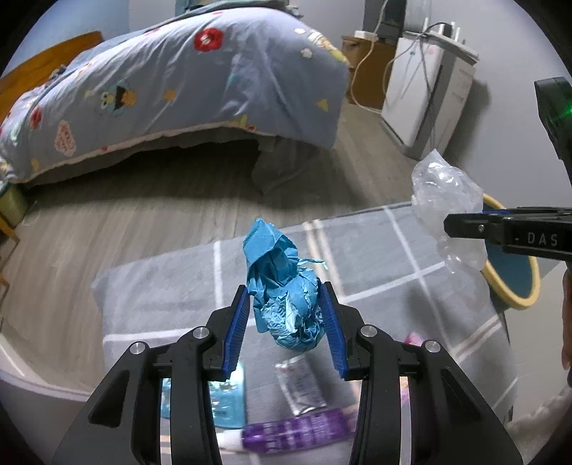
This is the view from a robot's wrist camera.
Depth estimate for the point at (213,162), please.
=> 0.741 m.
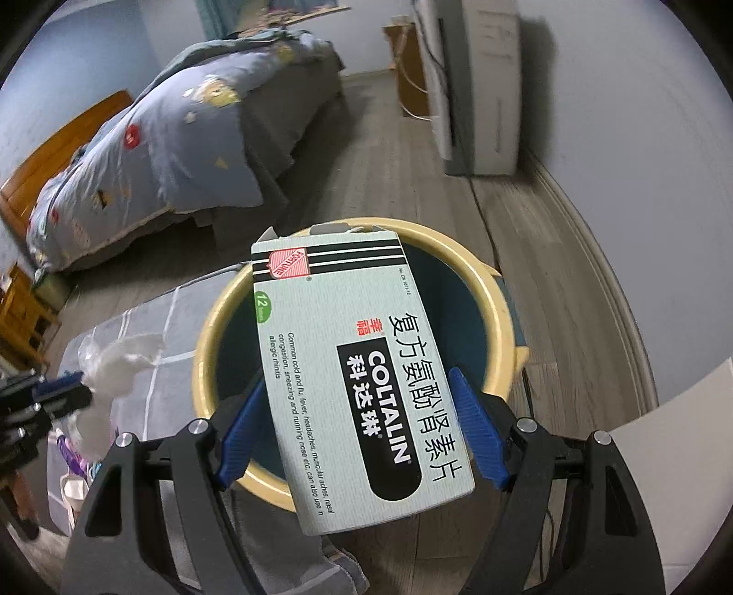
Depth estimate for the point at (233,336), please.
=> 0.250 m.
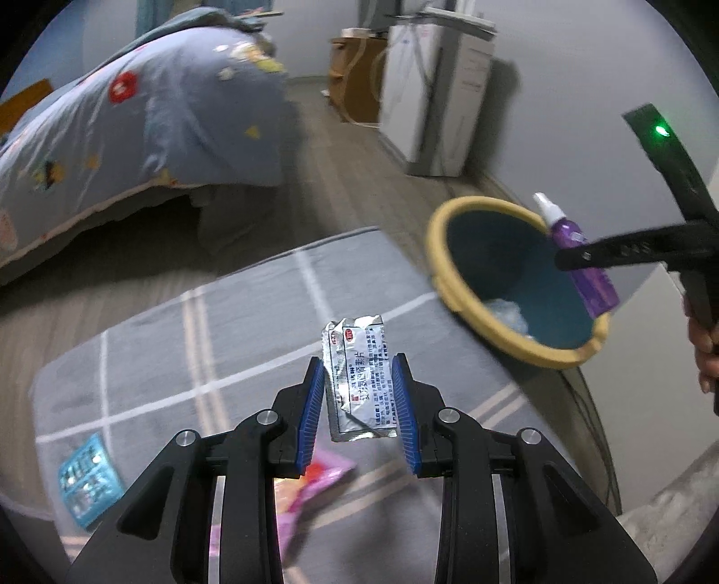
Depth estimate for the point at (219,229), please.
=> 0.594 m.
